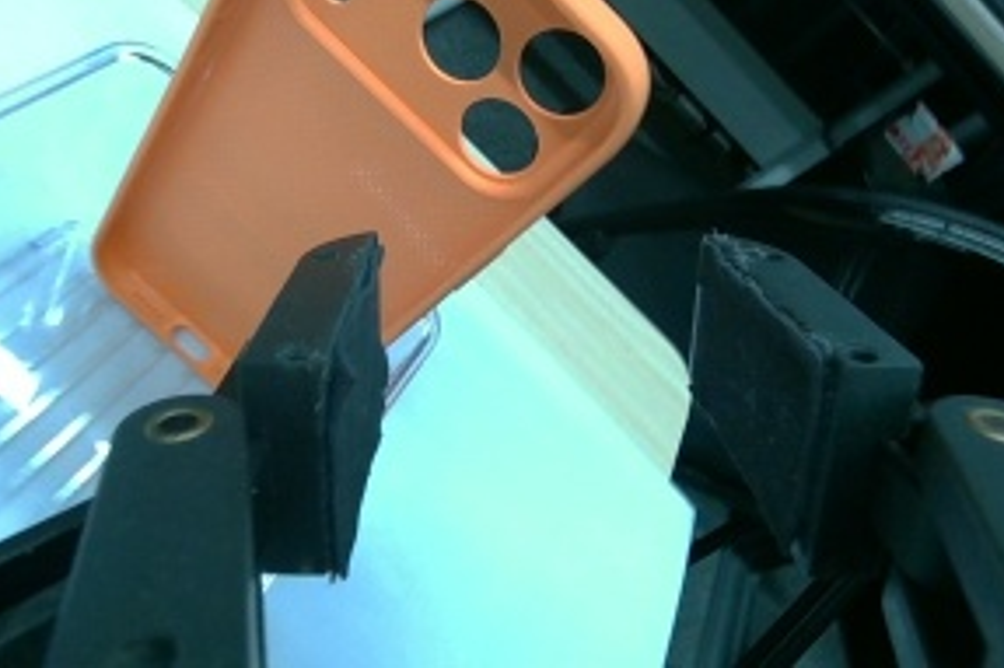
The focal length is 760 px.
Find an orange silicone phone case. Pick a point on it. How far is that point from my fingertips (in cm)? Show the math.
Where the fingertips would meet: pixel (534, 291), depth ≈ 11.2 cm
Orange silicone phone case: pixel (309, 152), depth ≈ 16.2 cm
Forward = object depth - fingertip depth = 16.2 - 11.2 = 5.0 cm
Right of the fingertips ≈ -4.4 cm
Down from the fingertips ≈ -2.7 cm
Distance = √(forward² + right² + down²) = √(5.0² + (-4.4)² + (-2.7)²) = 7.2 cm
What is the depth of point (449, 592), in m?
0.234
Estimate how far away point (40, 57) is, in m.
0.245
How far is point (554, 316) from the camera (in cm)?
34.6
